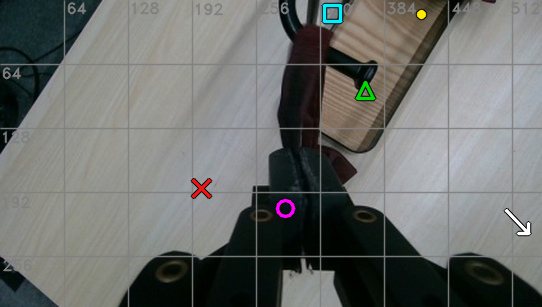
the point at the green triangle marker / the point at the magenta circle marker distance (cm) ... 24.5
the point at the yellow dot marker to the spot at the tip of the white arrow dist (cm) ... 24.6
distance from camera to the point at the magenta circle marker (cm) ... 8.1
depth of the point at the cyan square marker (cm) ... 30.8
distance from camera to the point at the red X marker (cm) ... 31.2
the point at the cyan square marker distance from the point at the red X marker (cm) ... 24.5
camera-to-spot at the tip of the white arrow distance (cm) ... 27.2
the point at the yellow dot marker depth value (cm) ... 29.1
